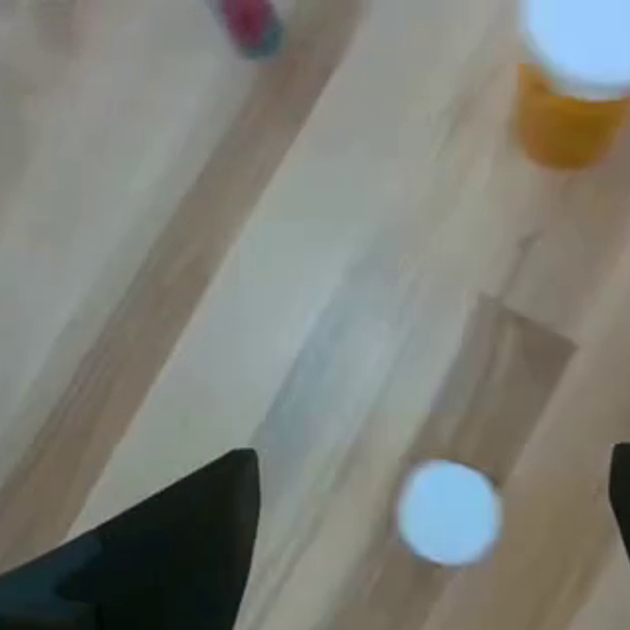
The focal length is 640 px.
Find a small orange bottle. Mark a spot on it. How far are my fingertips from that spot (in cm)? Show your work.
Where the fingertips would meet: at (431, 475), depth ≈ 11.0 cm
Small orange bottle: at (448, 510), depth ≈ 16.9 cm
Ahead = object depth − fingertip depth = 16.9 − 11.0 = 5.9 cm
Right of the fingertips ≈ 1.0 cm
Down from the fingertips ≈ 2.0 cm
Straight-line distance = √(ahead² + right² + down²) = √(5.9² + 1.0² + 2.0²) = 6.3 cm
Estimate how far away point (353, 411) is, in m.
0.238
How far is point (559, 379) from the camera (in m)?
0.230
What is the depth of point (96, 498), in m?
0.246
